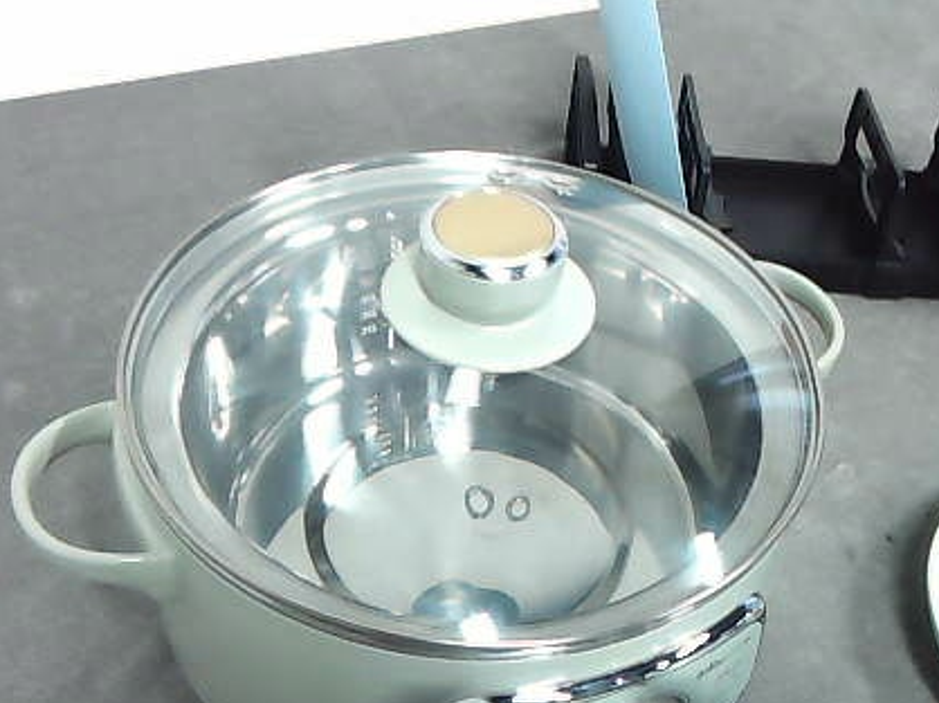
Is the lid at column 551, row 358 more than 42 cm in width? No
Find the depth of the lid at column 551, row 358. Close to 32.2 cm.
